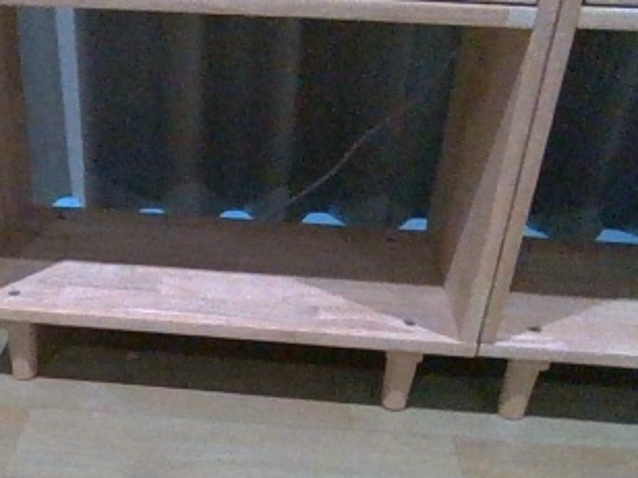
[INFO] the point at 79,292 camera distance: 0.98 metres
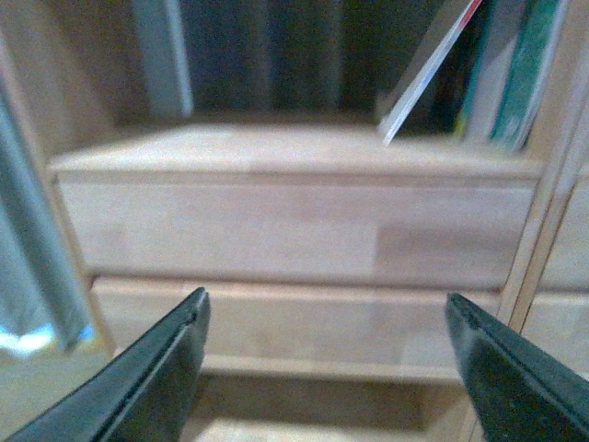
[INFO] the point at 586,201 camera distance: 0.40 metres
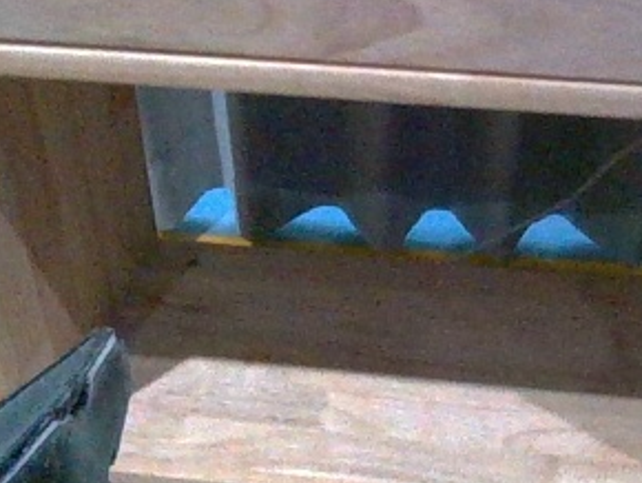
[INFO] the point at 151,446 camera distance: 0.73 metres
